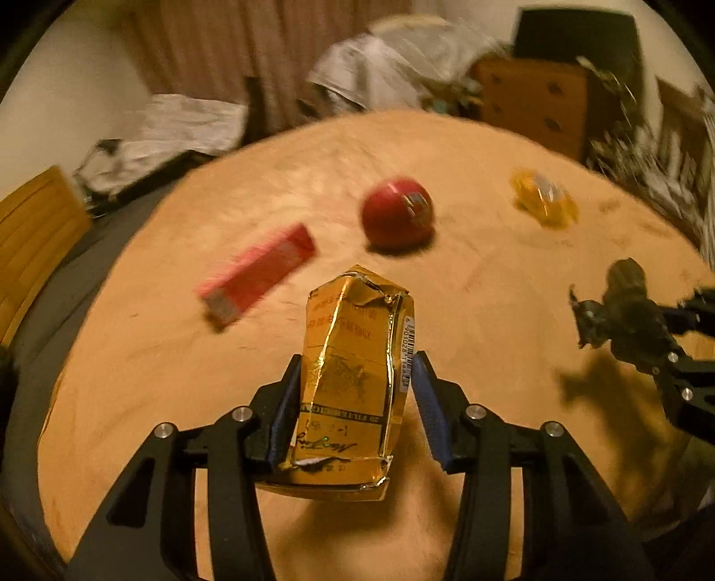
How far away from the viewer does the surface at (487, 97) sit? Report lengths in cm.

119 cm.

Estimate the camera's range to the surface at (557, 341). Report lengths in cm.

17 cm.

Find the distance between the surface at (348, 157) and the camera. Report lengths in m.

0.58 m.

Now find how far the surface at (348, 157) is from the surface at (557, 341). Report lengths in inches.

22 in.

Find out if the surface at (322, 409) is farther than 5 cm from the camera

Yes.

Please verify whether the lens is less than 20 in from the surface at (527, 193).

Yes.

